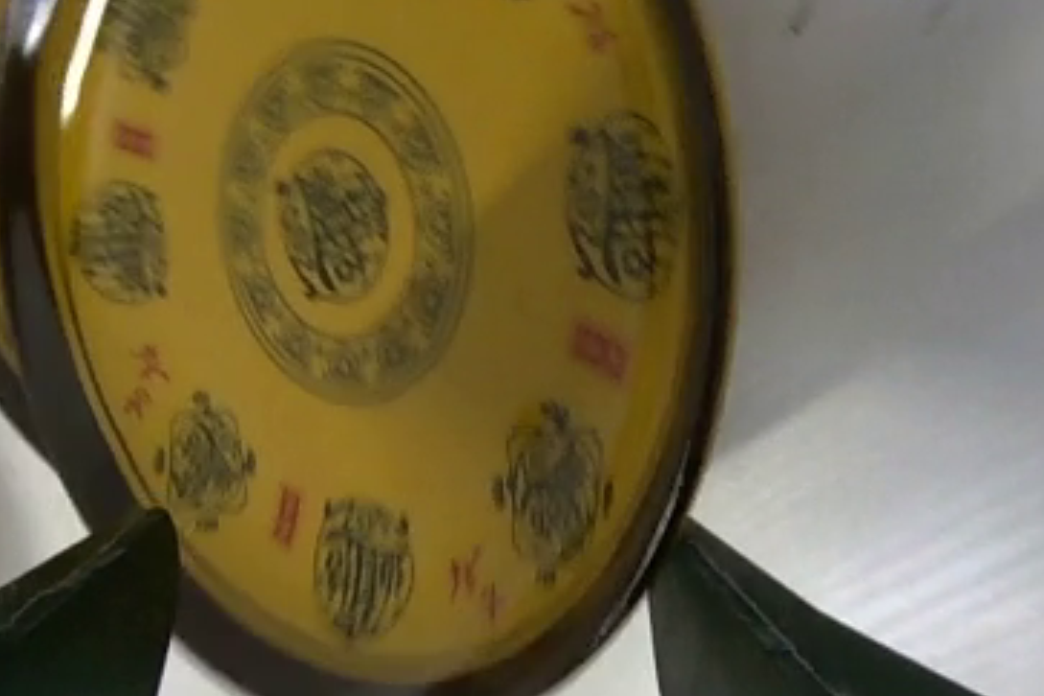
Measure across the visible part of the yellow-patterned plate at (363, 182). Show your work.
True size ≈ 9.3 cm
Edges: (10, 224), (729, 224)
Size in the image = 729 - 10 = 719 px
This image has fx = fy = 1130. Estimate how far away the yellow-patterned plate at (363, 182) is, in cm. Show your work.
Depth = focal length × true size / size in the image = 1130 × 9.3 / 719 = 14.6 cm
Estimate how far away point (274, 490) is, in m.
0.157
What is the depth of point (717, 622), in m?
0.109
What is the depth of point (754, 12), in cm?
15.7
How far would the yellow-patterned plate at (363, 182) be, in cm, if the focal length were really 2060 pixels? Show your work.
Depth = focal length × true size / size in the image = 2060 × 9.3 / 719 = 26.6 cm
